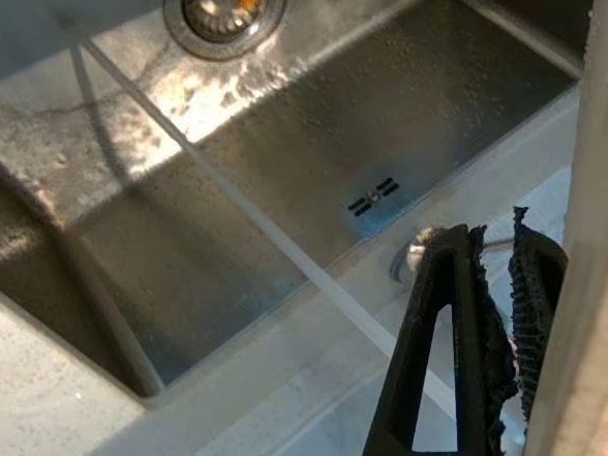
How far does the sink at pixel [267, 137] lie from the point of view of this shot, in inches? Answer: About 26.0 inches from the camera.
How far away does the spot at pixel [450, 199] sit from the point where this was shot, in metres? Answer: The spot at pixel [450, 199] sits about 0.586 metres away.
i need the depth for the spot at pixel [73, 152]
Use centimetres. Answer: Approximately 61.2 centimetres.
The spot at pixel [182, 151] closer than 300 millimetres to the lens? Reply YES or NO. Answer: NO
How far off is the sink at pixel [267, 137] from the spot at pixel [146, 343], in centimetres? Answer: Around 22.3 centimetres.
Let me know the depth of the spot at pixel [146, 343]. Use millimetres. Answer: Roughly 566 millimetres.
